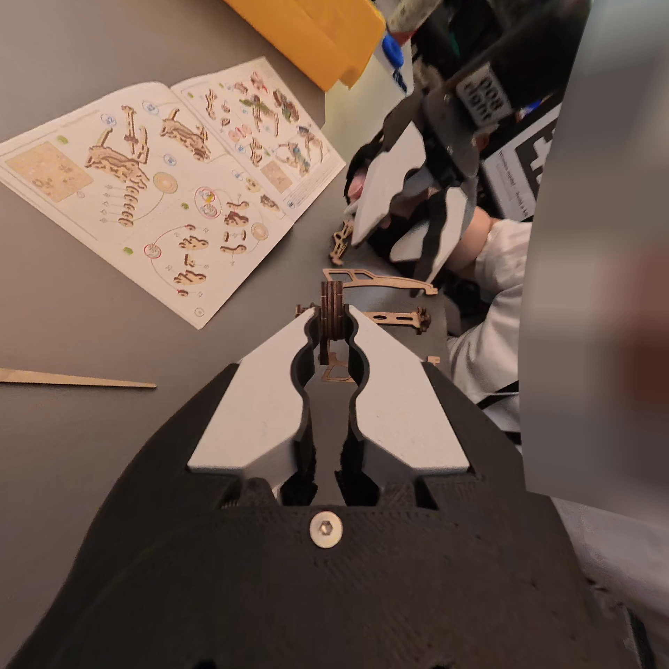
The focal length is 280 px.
In camera coordinates, the yellow bin at (x=318, y=39) has a depth of 327 millimetres.
In camera coordinates, the point at (x=568, y=659) has a depth of 37 millimetres.
In camera coordinates, the dark worktop at (x=54, y=434) has a depth of 141 millimetres.
In camera coordinates, the open instruction booklet at (x=163, y=188) has a depth of 200 millimetres.
In camera coordinates, the point at (x=85, y=31) has a depth of 199 millimetres.
In camera coordinates, the wooden model at (x=331, y=316) has a depth of 143 millimetres.
